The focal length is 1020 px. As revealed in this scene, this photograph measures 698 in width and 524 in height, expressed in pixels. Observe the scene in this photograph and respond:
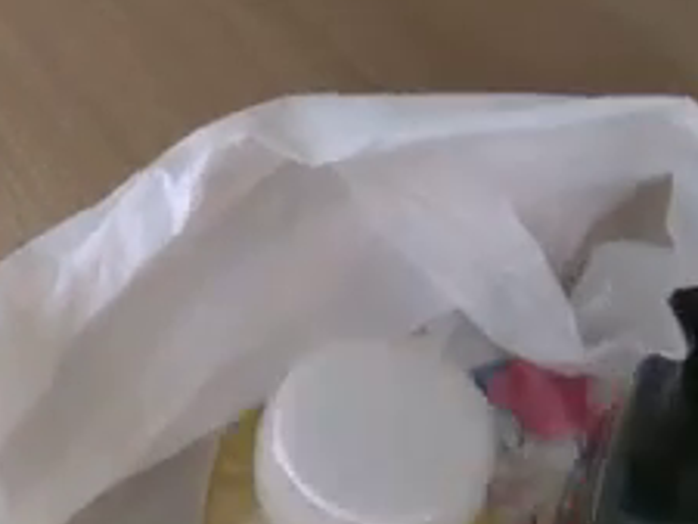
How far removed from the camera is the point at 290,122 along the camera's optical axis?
0.30 meters

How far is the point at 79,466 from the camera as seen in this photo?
29.7 centimetres

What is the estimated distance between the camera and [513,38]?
19.05 inches

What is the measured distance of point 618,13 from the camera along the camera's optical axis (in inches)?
20.16

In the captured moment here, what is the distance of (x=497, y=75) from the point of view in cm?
46.2

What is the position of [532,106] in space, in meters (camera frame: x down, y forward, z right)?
(-0.047, 0.321, 0.054)

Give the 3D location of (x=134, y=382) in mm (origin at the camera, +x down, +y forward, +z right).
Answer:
(37, 301, -66)

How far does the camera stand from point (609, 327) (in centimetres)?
34.4

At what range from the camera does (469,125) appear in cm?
31.9

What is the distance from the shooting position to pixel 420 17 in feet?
1.58

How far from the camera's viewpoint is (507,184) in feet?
1.09
